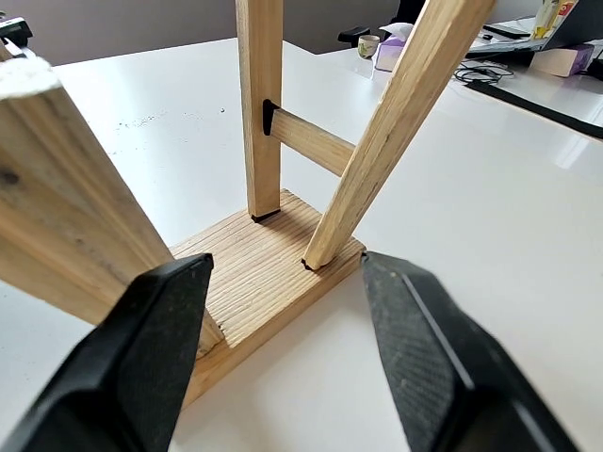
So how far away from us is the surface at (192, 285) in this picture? Approx. 8.5 centimetres
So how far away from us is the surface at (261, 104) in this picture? Approx. 21.6 centimetres
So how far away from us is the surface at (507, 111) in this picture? Approx. 55.2 centimetres
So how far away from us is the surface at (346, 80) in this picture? Approx. 65.1 centimetres
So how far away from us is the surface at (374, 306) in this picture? Approx. 9.2 centimetres
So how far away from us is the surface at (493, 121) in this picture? Approx. 52.5 centimetres
